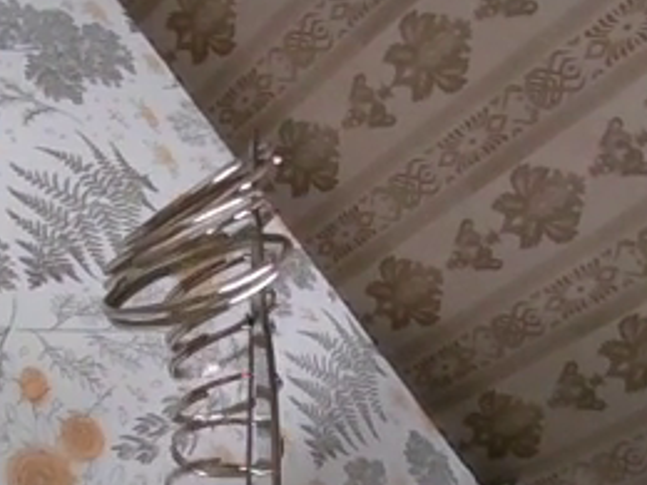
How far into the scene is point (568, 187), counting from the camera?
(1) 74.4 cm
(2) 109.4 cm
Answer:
1
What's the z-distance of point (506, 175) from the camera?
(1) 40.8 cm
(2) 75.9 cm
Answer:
2
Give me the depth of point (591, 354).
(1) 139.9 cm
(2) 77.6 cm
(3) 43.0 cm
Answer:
2
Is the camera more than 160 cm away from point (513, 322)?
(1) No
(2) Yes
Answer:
1
